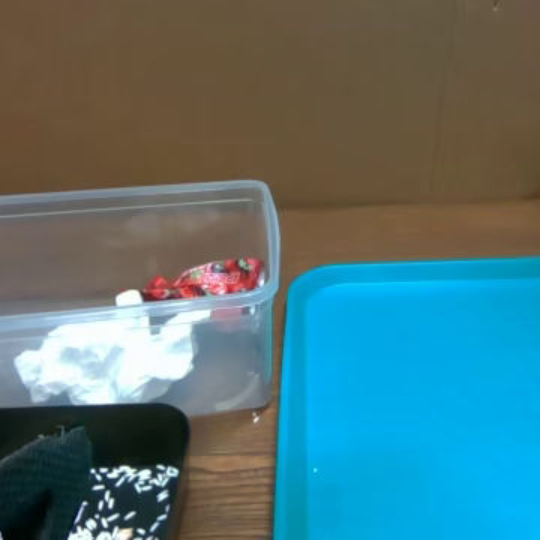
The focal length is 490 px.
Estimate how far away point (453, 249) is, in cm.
52.0
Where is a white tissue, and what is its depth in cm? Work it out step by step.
Location: (102, 362)
Edge pixels: (18, 370), (194, 354)
Span in pixels = sqrt((194 - 18)**2 + (370 - 354)**2) = 177 px
Physical span ~ 9.7 cm
Depth = focal length * physical span / span in pixels = 490 * 9.7 / 177 = 26.9 cm
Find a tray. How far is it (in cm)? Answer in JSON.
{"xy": [455, 357], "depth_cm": 36.5}
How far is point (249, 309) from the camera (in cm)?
27.5
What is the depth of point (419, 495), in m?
0.268
